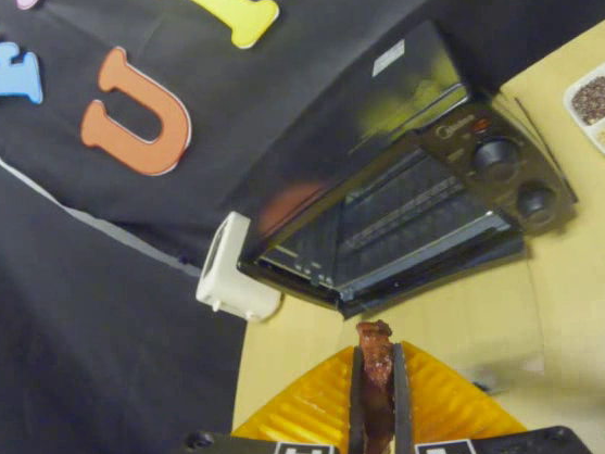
Which is nearer in depth, the spot at (356, 446) or the spot at (411, 109)?
A. the spot at (411, 109) B. the spot at (356, 446)
B. the spot at (356, 446)
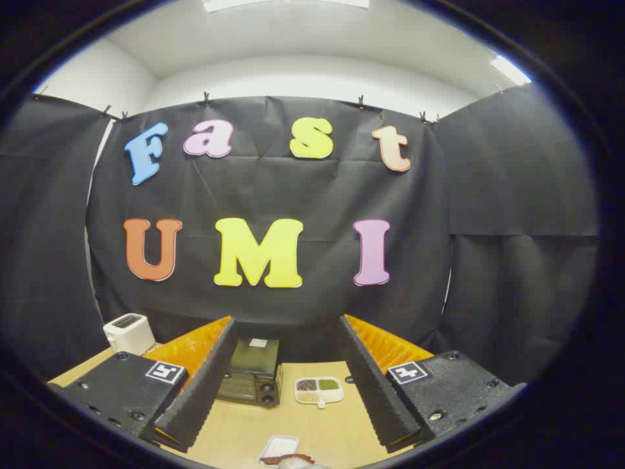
Which is nearer in depth, the spot at (301, 122) or the white divided dish at (319, 390)?
A. the spot at (301, 122) B. the white divided dish at (319, 390)
B. the white divided dish at (319, 390)
